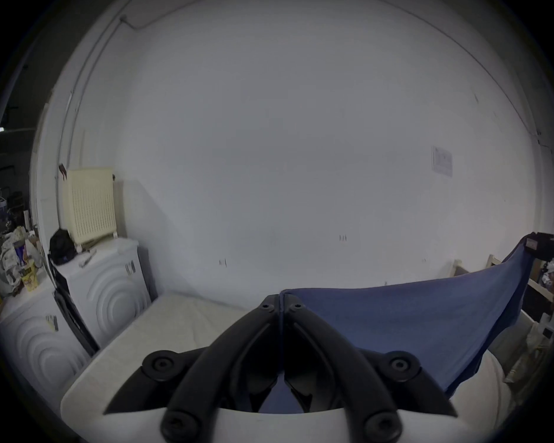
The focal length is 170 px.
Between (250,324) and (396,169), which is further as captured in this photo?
(396,169)

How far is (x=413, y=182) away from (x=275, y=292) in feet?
3.30

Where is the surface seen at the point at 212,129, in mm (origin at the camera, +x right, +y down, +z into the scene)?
(-346, -493, 777)

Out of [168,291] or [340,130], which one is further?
[168,291]

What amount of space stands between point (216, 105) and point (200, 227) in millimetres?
695

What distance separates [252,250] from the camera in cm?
88.2

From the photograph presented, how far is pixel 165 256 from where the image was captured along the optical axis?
3.186 ft

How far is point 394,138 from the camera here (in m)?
0.68

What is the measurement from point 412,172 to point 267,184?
2.629ft

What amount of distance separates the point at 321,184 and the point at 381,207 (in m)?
0.34

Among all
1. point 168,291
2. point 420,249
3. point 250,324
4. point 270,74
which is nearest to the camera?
point 250,324

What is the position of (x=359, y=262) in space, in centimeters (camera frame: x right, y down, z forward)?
(44.8, 22.2, 83.0)

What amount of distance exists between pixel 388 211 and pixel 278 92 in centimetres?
84.4

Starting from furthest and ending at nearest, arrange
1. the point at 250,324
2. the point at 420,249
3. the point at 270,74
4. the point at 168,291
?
the point at 168,291 > the point at 420,249 > the point at 270,74 > the point at 250,324

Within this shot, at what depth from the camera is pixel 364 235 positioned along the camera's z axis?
0.80 m

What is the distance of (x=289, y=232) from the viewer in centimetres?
84.2

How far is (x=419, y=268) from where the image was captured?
794mm

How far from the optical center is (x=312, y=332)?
0.06 metres

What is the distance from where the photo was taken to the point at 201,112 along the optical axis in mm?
760

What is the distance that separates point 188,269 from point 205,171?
625mm

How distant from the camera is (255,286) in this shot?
0.92m

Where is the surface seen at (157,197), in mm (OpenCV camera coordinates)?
(-766, -155, 895)
